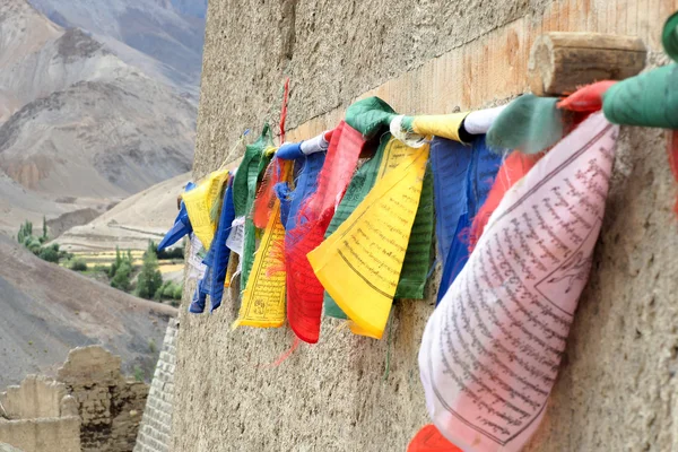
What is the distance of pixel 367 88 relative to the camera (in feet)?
9.37

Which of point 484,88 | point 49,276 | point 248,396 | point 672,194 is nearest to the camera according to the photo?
point 672,194

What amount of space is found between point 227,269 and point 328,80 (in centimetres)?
135

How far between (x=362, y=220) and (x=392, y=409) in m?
0.54

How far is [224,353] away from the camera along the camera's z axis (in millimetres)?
4719

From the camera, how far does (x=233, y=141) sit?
499 centimetres

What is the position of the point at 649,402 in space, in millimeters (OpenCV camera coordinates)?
(391, 223, 1334)

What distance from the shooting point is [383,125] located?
2.30 m

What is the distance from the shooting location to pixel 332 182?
256 centimetres

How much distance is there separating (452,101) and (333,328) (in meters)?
1.06

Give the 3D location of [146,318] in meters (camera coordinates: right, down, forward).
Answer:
(-5.98, 2.86, 32.84)

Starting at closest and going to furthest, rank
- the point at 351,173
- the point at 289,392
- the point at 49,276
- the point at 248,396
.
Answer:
1. the point at 351,173
2. the point at 289,392
3. the point at 248,396
4. the point at 49,276

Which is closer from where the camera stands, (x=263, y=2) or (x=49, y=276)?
(x=263, y=2)

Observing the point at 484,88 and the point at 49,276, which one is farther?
the point at 49,276

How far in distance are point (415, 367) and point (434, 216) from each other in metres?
0.37

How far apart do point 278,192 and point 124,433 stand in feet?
48.1

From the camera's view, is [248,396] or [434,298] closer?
[434,298]

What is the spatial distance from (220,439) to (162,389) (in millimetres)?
7231

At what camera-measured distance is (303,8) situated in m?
3.62

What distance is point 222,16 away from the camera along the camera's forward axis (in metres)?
5.29

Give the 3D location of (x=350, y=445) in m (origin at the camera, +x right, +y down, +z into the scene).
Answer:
(0.03, 0.58, 2.79)

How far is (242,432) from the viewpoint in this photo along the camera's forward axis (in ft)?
13.6

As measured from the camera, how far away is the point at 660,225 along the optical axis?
52.2 inches
